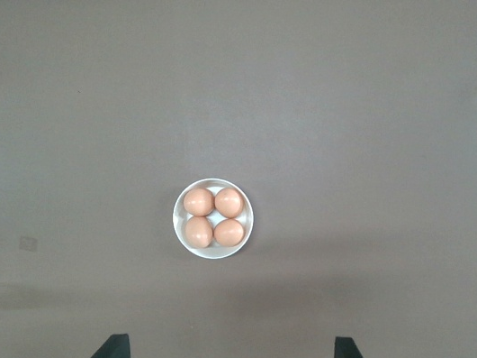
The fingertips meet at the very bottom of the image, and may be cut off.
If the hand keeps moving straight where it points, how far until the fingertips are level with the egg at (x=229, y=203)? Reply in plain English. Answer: To be level with the egg at (x=229, y=203), the gripper must still advance 35cm.
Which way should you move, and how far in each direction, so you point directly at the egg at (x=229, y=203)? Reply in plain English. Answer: The in-plane displacement between the gripper axis and the egg at (x=229, y=203) amounts to 3cm left and 4cm up.
